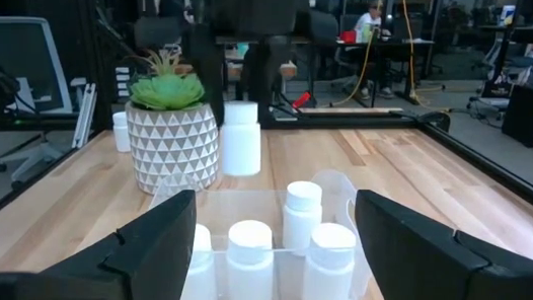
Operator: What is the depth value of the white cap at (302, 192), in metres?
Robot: 0.332 metres
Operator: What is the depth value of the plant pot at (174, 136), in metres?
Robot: 0.438 metres
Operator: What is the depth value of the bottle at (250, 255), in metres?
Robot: 0.249 metres
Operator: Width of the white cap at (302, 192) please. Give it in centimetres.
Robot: 3.5 centimetres
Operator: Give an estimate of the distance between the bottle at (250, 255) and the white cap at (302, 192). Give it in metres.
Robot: 0.105 metres
